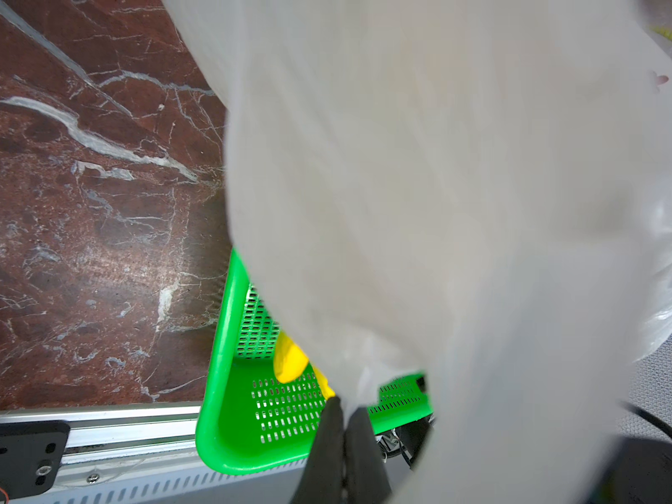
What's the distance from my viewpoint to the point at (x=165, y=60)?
roughly 21.6 cm
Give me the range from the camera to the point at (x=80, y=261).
roughly 23.5 cm
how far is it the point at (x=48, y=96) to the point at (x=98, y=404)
roughly 25.6 cm
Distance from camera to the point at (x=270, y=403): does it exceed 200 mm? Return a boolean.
true
